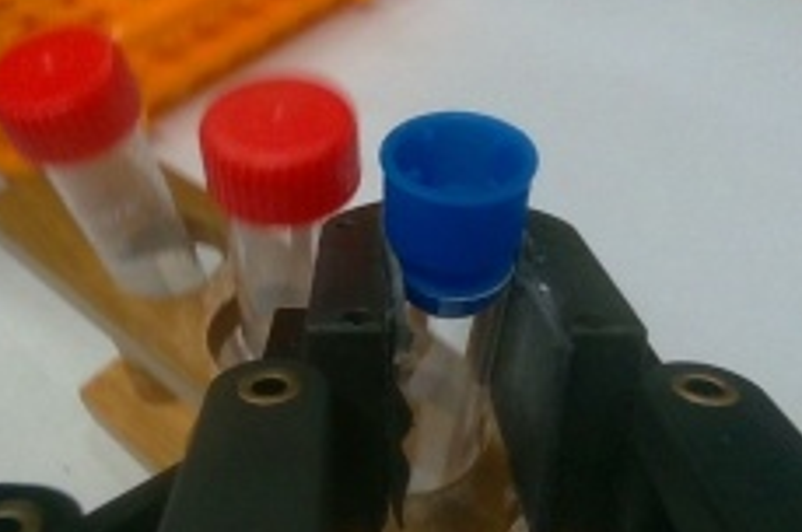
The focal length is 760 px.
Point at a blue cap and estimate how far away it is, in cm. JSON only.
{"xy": [457, 159], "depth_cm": 7.4}
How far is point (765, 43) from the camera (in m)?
0.338
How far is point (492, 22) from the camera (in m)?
0.363
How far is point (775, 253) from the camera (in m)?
0.250
